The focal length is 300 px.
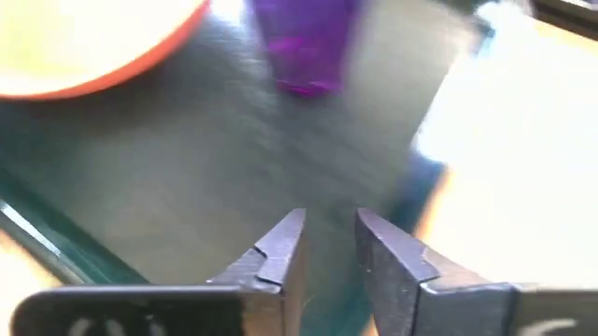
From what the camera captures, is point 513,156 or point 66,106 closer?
point 513,156

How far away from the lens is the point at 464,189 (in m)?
0.20

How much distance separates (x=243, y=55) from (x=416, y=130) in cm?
14.8

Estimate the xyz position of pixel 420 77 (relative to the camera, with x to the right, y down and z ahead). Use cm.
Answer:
(8.9, -7.0, 23.0)

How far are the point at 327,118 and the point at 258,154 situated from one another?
56mm

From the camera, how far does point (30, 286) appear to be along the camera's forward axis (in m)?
0.18

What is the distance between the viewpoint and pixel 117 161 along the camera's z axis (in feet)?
0.69

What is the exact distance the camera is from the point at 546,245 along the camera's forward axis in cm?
18.1

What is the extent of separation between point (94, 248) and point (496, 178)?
263mm

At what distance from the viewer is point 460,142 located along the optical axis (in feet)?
0.69

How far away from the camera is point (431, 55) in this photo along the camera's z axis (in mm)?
238

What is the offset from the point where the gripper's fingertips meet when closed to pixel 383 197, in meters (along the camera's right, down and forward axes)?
(0.041, -0.001, 0.085)

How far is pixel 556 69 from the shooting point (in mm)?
234

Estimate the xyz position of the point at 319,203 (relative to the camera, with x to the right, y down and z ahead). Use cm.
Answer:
(1.0, 2.2, 19.4)

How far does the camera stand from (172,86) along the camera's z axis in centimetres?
23.5

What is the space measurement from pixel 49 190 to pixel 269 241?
20.7 centimetres

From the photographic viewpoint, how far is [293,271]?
0.07 meters

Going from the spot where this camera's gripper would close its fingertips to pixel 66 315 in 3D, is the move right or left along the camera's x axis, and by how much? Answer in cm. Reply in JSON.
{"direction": "left", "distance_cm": 3.8}

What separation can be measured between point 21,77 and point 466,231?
1.059ft

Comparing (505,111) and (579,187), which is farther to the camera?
(505,111)

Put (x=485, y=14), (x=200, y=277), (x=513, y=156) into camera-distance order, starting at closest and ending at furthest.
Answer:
(x=200, y=277)
(x=513, y=156)
(x=485, y=14)

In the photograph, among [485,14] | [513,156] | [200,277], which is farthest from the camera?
[485,14]

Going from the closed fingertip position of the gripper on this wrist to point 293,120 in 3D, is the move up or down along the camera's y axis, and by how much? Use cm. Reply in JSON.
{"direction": "up", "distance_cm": 5.4}

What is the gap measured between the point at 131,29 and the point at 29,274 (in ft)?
0.64

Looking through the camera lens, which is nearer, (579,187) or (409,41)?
(579,187)

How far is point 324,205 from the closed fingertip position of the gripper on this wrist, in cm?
8.4

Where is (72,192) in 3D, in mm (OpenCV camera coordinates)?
(-156, 16, 202)
